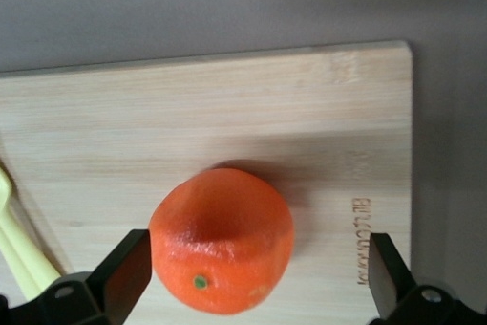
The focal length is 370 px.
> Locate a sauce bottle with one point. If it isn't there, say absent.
absent
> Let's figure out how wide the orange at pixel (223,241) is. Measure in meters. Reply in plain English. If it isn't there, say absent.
Close to 0.072 metres.
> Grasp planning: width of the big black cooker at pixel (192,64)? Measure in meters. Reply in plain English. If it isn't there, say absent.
absent
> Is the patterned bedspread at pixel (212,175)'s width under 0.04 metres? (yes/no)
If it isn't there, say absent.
absent
